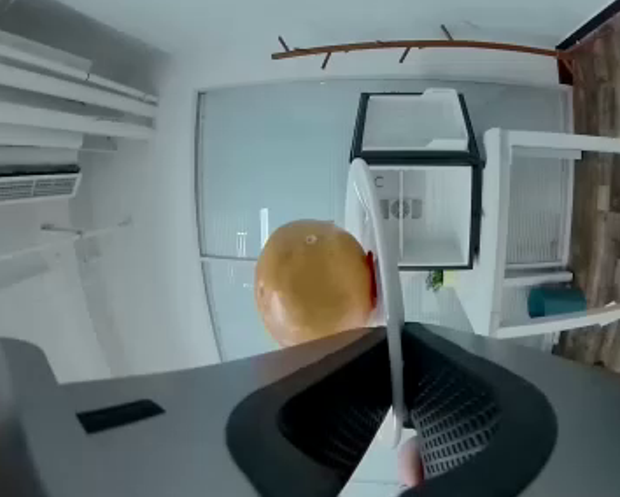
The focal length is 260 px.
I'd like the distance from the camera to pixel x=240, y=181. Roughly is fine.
Approx. 160 cm.
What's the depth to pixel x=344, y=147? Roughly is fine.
Approx. 136 cm.
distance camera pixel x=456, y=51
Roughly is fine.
Approx. 99 cm.
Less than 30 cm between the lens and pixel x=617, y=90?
No.
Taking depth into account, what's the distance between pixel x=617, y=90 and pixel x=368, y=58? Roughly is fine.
Approx. 129 cm.
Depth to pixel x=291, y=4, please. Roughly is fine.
Approx. 94 cm.
